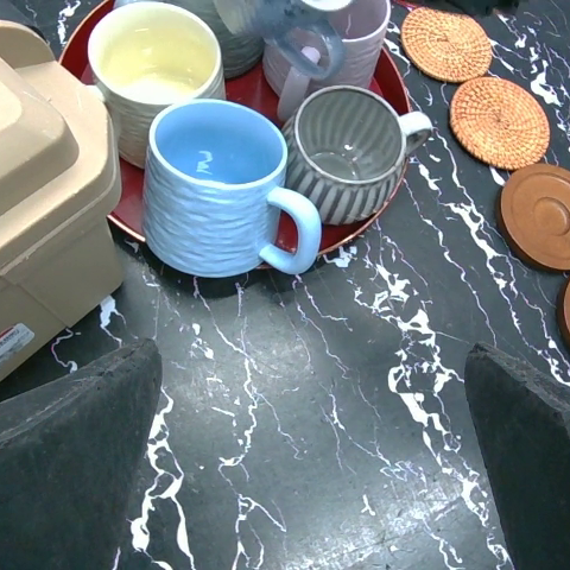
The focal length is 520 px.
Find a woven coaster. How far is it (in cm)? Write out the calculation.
Position in the image: (445, 42)
Edge pixels: (400, 37), (491, 56)
Apparent size = sqrt((491 - 400)**2 + (56 - 37)**2) = 93 px
Real size ~ 9.9 cm
Depth = focal length * real size / apparent size = 520 * 9.9 / 93 = 55.4 cm
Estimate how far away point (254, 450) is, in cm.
37.6
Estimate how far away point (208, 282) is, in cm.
40.9
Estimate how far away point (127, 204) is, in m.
0.407
